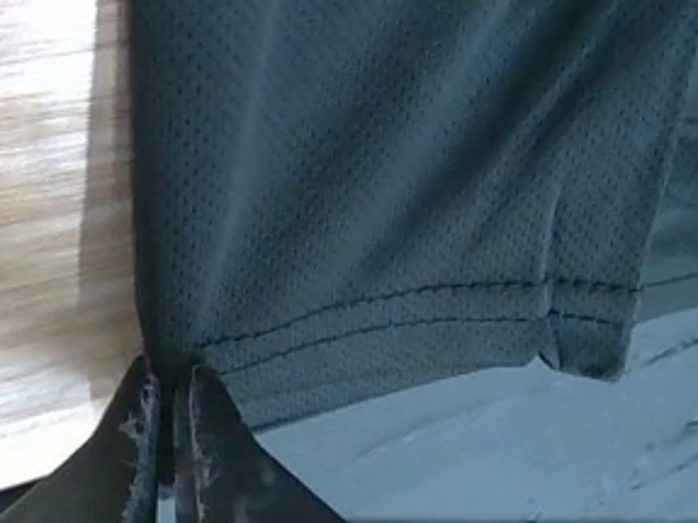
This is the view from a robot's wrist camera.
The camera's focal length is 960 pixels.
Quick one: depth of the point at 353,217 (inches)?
6.0 in
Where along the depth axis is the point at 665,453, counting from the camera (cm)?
26.4 cm
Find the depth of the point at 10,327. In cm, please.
12.9 cm
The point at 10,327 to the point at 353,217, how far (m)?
0.056 m
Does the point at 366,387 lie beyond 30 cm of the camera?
no
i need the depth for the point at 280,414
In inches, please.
6.6 in
